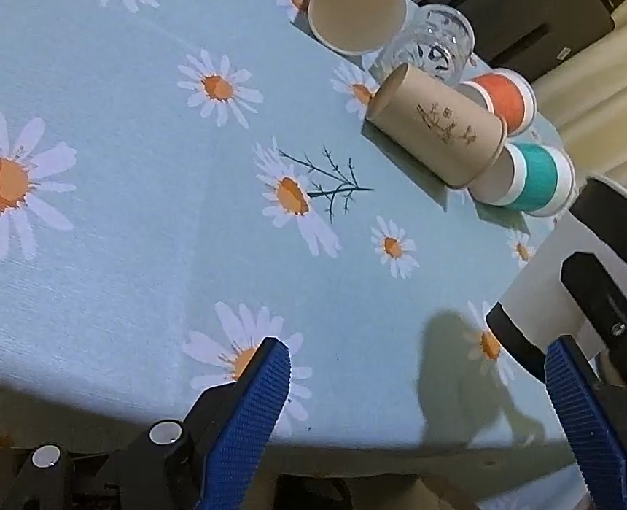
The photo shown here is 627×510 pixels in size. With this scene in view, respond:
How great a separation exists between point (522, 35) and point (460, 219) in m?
1.097

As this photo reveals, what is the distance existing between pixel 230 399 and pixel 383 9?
30.7cm

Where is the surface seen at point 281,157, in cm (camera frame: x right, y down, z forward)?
(-1.9, -5.4, 25.3)

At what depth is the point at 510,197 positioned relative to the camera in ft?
1.149

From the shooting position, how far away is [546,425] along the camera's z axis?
0.985 feet

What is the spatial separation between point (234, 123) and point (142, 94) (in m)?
0.056

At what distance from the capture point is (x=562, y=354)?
0.098m

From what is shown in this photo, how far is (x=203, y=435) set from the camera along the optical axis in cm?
8.4

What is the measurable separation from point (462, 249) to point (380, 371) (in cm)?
14.3

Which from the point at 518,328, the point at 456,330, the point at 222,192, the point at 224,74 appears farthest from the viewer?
the point at 456,330

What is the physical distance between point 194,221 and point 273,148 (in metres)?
0.074

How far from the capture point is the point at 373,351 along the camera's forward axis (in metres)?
0.235

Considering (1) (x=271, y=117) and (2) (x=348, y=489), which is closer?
(1) (x=271, y=117)

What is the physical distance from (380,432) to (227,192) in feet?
0.462

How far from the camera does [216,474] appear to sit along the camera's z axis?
0.253 ft

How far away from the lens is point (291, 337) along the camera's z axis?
0.209 metres

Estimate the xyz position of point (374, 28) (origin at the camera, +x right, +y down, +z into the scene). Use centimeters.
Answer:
(4.0, -17.5, 31.5)

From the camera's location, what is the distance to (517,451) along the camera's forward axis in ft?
0.968

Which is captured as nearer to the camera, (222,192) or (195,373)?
(195,373)

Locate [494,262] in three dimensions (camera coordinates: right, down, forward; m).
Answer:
(0.149, 0.007, 0.352)

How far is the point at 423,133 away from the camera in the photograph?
0.297m

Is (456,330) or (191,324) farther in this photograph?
(456,330)

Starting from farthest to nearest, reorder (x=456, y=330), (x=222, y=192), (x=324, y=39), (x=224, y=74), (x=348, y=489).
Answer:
(x=348, y=489)
(x=324, y=39)
(x=456, y=330)
(x=224, y=74)
(x=222, y=192)
